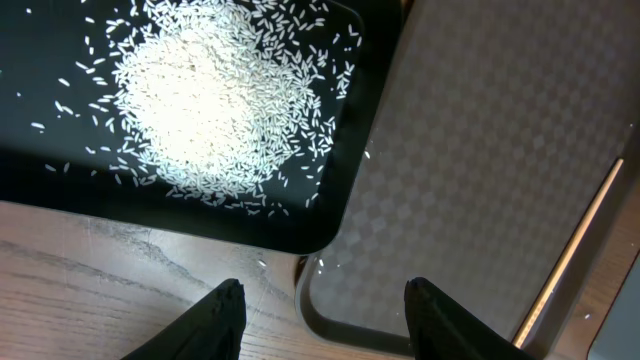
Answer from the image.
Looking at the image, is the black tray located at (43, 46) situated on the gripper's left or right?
Left.
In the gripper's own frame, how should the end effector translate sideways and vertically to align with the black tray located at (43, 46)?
Left by 16.5 cm, up by 6.0 cm.
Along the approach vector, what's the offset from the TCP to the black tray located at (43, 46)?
13.6 cm.
